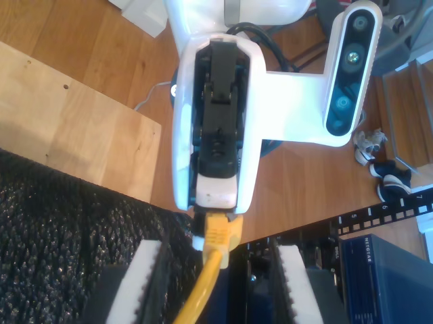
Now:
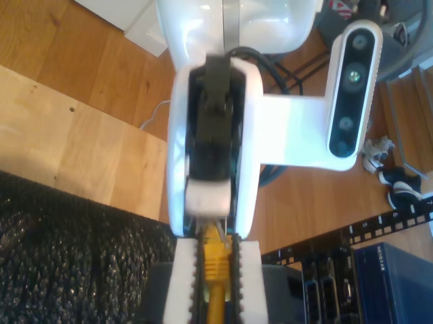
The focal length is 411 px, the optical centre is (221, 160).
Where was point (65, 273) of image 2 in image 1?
[54, 251]
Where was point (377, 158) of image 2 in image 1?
[369, 151]
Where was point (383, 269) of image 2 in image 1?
[369, 260]
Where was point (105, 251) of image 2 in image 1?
[95, 231]
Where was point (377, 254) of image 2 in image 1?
[364, 246]
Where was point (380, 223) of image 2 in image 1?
[369, 215]
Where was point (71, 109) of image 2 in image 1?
[65, 86]
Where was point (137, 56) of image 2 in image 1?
[134, 35]
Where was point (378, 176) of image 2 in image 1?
[369, 168]
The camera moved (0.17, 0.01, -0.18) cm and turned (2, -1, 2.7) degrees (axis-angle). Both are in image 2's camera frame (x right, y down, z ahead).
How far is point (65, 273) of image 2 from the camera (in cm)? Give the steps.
Same point in image 1: (54, 251)
Lens distortion: small
Without the rotation = (54, 251) rotated by (-2, 1, -2.7) degrees = (66, 273)
Disparity in x = 66 − 65 = 1 px, too small to triangulate
Depth by eye ≈ 46.0 cm
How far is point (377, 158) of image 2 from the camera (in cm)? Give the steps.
Same point in image 1: (369, 151)
Lens distortion: small
Without the rotation = (369, 151) rotated by (-2, 1, -2.7) degrees = (377, 158)
Disparity in x = 377 − 377 = 0 px, too small to triangulate
Depth by eye ≈ 292.2 cm
